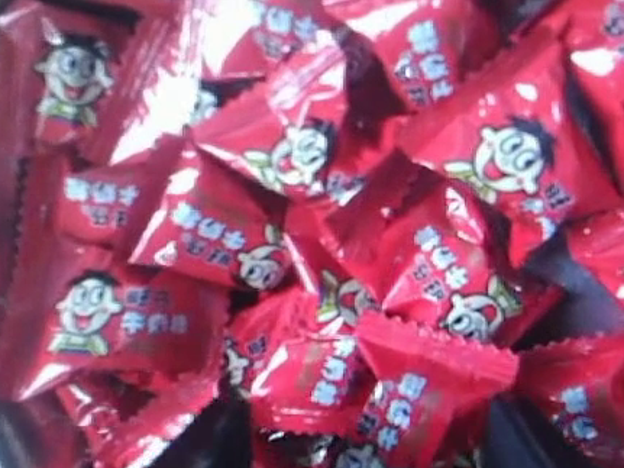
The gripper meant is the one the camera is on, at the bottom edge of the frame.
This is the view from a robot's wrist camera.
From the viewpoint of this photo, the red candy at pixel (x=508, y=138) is 114mm away.
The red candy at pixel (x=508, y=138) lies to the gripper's right.
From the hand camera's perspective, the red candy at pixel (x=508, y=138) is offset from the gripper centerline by 50mm up.
